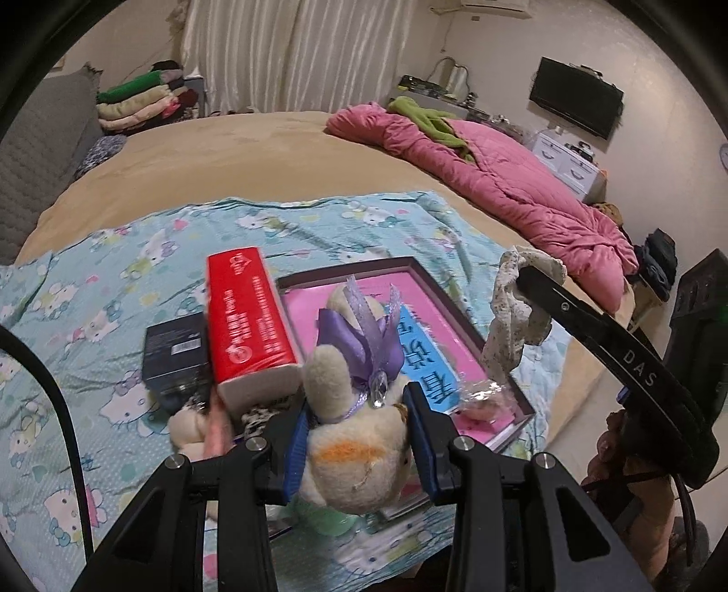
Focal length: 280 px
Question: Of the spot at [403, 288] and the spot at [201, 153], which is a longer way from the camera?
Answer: Depth comparison of the spot at [403, 288] and the spot at [201, 153]: the farther is the spot at [201, 153].

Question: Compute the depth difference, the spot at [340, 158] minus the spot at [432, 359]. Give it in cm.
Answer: The spot at [340, 158] sits deeper in the scene than the spot at [432, 359], by 44.1 centimetres.

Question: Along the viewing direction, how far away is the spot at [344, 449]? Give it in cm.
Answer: From the lens, the spot at [344, 449] is about 8.8 centimetres away.

